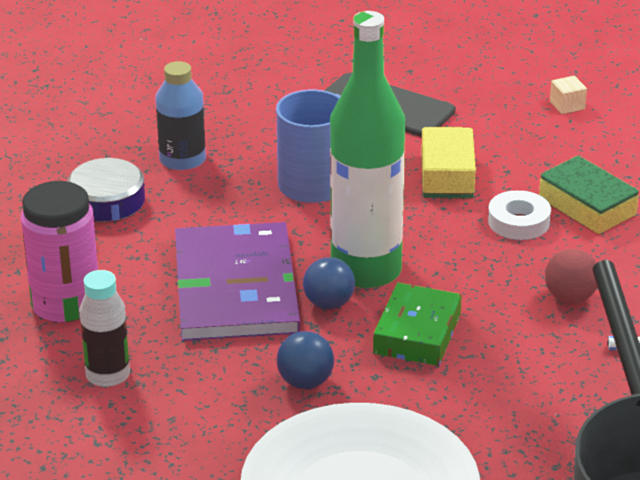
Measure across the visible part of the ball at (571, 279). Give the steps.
Real span ≈ 5.4 cm
Edge pixels: (571, 249), (571, 302)
Span in the image = 302 - 249 = 53 px
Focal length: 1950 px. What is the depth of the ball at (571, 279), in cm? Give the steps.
Distance = focal length × real span / span in the image = 1950 × 5.4 / 53 = 198.7 cm
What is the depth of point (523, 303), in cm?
202.4
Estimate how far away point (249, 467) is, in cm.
178.7
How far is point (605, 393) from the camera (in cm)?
190.5
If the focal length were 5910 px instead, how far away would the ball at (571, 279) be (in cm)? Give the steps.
Distance = focal length × real span / span in the image = 5910 × 5.4 / 53 = 602.2 cm
